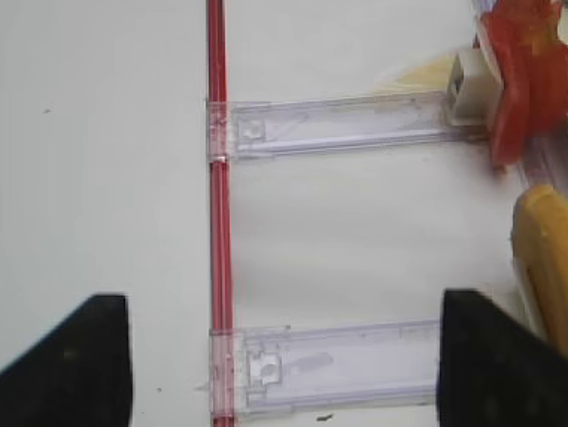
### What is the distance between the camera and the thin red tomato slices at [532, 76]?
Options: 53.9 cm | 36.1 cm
36.1 cm

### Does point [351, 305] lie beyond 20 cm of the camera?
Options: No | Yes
Yes

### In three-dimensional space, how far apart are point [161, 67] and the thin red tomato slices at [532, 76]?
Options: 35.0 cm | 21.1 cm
21.1 cm

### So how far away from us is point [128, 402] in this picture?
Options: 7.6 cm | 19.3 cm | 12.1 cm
12.1 cm

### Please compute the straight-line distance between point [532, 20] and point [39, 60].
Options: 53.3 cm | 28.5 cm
28.5 cm

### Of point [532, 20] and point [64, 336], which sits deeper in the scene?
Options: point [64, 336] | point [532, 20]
point [532, 20]

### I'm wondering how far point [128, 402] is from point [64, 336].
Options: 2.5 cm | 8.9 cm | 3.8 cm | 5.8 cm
2.5 cm

